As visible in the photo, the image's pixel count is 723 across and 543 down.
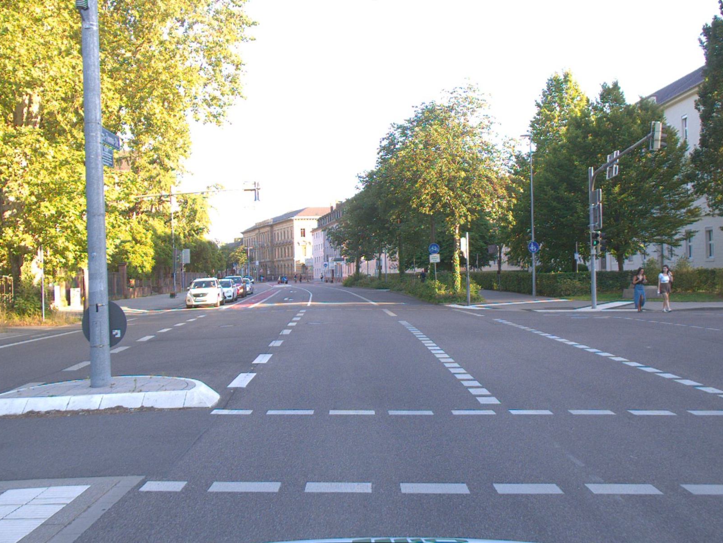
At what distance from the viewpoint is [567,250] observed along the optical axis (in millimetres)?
45382

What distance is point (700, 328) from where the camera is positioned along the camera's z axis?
18694mm

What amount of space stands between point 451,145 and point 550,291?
1024 centimetres

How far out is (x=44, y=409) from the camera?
866 centimetres

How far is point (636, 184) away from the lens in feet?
124

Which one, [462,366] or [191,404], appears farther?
[462,366]

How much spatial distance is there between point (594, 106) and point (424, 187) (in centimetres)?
1222

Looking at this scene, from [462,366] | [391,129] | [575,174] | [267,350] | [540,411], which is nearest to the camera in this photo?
[540,411]

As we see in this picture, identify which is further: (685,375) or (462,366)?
(462,366)

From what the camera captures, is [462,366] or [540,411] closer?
[540,411]

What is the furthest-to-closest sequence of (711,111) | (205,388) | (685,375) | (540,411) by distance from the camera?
(711,111) > (685,375) > (205,388) > (540,411)

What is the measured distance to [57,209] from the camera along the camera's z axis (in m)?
28.9

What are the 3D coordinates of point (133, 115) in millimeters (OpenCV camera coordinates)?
(-9921, -6470, 31808)

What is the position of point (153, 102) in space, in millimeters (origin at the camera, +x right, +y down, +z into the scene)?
(-8833, -6810, 31097)

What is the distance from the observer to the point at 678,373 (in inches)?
448

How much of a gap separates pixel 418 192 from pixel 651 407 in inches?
1167

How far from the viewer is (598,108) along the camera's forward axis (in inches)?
1648

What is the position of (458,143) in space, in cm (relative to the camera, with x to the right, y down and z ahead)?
(455, -575, 3422)

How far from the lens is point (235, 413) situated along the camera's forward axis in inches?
320

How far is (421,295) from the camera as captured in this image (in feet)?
145

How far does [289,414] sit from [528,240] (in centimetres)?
4274

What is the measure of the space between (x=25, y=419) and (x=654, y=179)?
40.1 metres

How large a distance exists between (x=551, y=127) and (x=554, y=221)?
9.25 meters
